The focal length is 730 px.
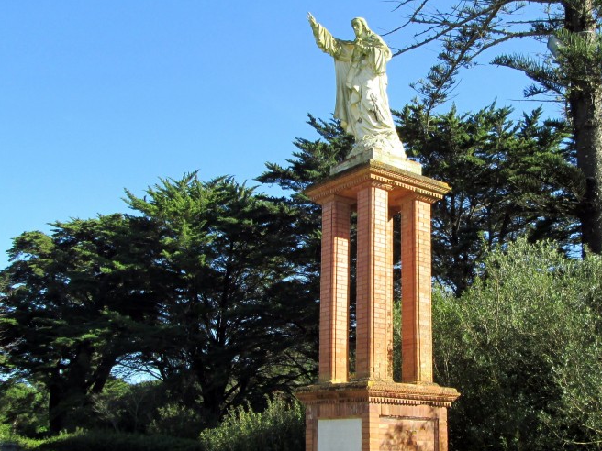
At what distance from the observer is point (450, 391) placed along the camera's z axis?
8973 millimetres

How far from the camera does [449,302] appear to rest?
11.8 m

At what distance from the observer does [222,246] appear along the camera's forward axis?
32.4 m

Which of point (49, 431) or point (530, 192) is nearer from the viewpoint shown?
point (530, 192)

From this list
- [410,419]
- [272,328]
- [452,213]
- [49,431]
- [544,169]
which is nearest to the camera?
[410,419]

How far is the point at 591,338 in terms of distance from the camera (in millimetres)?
8489

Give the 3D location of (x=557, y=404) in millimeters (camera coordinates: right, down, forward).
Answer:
(2911, 2037, 8142)

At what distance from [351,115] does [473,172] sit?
13.6m

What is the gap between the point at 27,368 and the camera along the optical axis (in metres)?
36.0

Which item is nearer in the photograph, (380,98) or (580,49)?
(380,98)

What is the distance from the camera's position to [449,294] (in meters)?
14.5

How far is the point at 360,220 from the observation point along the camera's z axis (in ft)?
30.7

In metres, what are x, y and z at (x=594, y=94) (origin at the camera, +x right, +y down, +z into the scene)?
(5.58, -2.49, 13.76)

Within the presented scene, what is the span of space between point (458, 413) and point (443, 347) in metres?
1.04

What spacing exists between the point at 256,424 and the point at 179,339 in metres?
19.3

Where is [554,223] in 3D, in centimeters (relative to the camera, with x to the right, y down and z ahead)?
(789, -7, 2245)

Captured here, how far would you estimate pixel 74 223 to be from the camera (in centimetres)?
4130

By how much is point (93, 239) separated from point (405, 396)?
34424 mm

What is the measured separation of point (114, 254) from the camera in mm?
38592

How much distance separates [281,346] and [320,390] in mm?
19691

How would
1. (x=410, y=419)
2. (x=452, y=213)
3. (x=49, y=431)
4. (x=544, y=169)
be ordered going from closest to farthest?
(x=410, y=419) → (x=544, y=169) → (x=452, y=213) → (x=49, y=431)

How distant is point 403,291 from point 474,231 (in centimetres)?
1417
